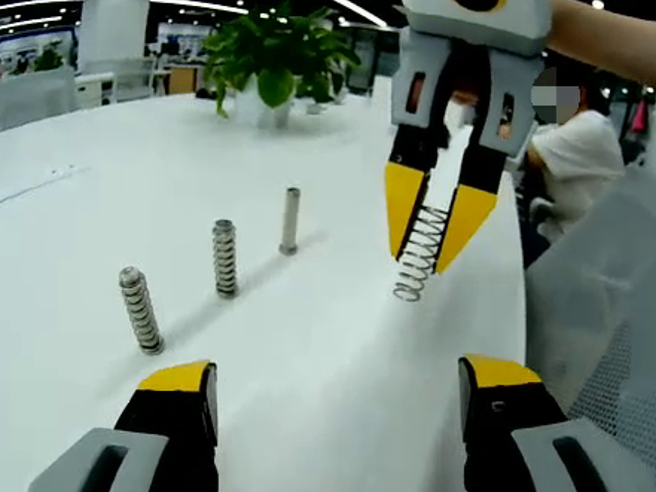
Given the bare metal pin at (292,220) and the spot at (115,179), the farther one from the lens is the spot at (115,179).
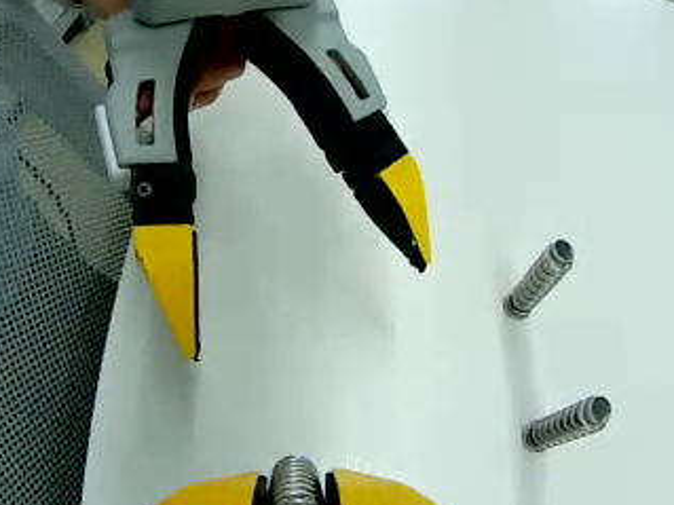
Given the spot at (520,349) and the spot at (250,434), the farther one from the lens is the spot at (520,349).
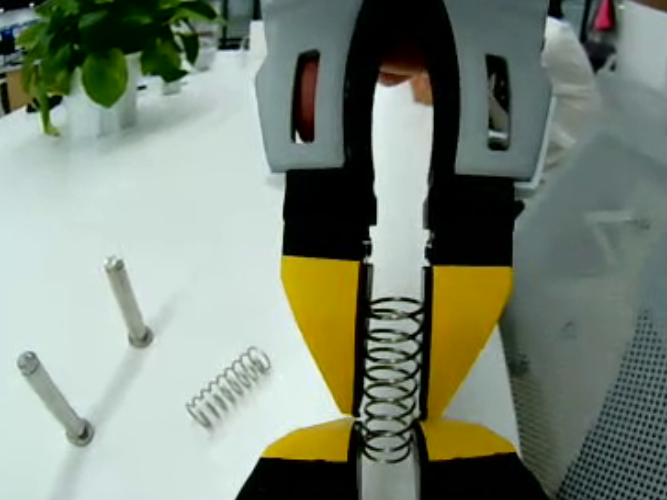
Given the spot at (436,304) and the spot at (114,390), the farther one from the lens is the spot at (114,390).
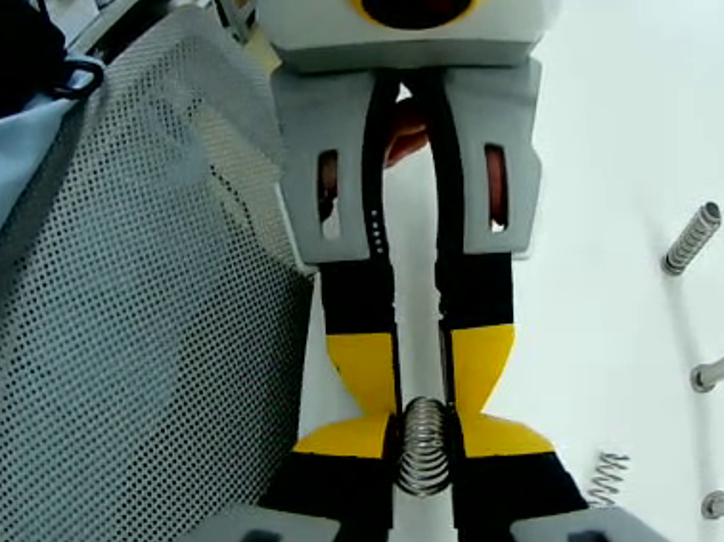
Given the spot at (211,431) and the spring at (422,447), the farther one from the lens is the spot at (211,431).
